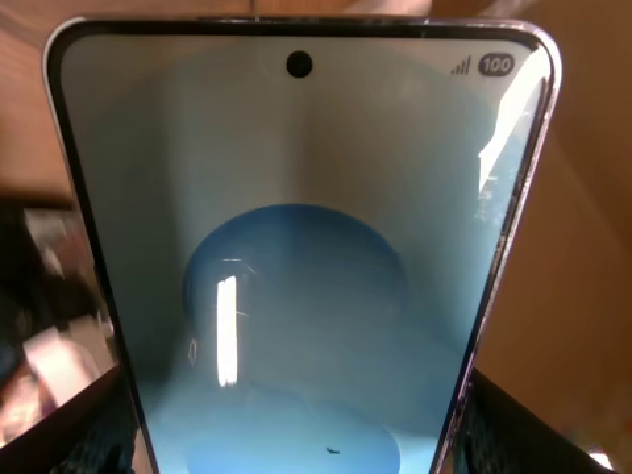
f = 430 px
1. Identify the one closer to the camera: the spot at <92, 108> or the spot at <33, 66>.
spot at <92, 108>
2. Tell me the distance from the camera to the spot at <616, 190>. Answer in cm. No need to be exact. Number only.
78
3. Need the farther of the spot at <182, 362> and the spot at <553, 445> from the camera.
spot at <182, 362>
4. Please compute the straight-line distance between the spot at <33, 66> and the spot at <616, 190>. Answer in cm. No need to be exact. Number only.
89
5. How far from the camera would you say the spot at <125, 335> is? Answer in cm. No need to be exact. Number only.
8
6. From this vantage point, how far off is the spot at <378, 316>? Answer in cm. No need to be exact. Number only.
8
